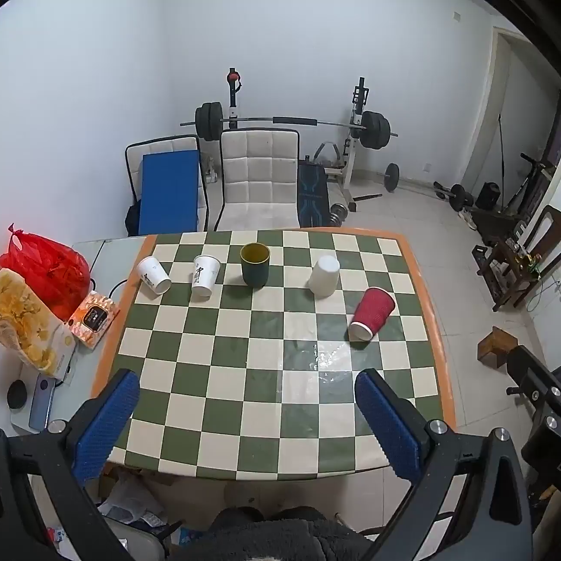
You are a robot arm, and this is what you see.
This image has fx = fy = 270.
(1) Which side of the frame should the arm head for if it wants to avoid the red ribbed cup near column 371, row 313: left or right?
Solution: left
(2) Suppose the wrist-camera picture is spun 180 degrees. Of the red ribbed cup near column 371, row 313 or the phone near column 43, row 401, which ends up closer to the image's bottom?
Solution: the red ribbed cup
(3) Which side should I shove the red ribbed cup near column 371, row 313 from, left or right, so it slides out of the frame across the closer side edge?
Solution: left
